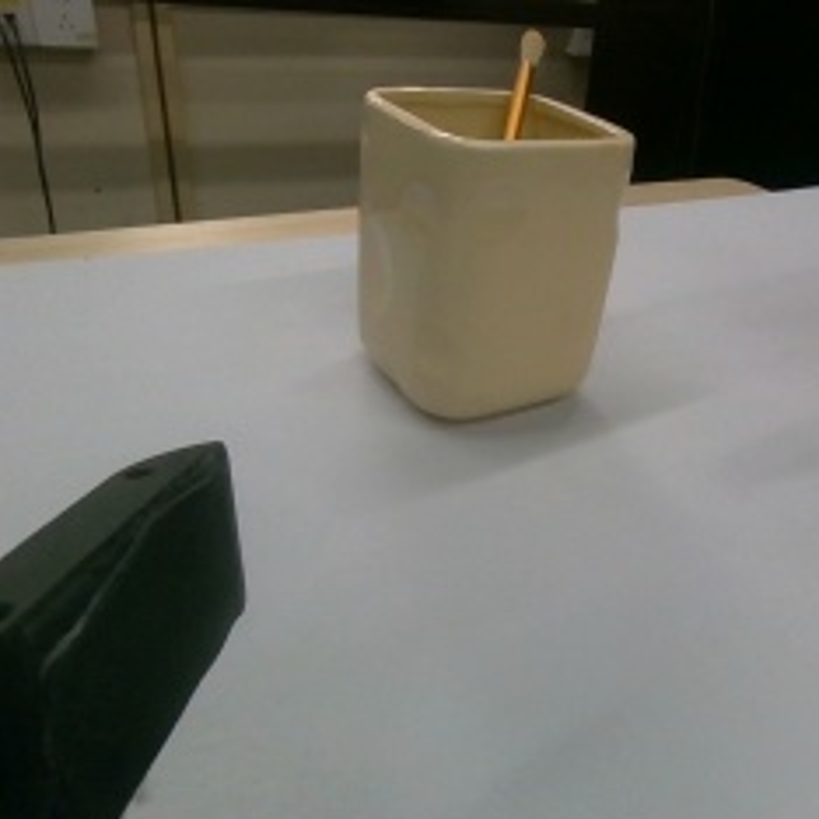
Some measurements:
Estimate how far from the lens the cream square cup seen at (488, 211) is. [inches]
9.7in
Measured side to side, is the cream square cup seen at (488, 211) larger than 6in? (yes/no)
no
